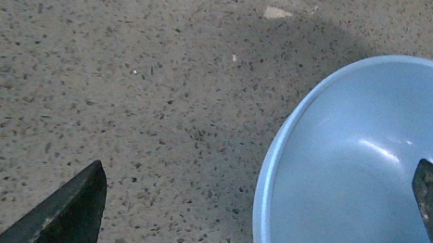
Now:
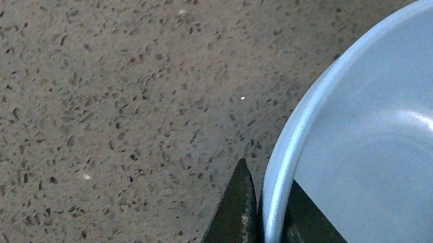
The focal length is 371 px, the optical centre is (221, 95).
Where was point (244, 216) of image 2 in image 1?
on the gripper
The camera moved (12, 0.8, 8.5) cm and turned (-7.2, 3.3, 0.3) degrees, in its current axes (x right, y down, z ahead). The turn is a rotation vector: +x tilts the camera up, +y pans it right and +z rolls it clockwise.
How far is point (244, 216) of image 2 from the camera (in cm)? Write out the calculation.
In image 1: it moves with the camera, so can't triangulate
Depth by eye ≈ 7.5 cm
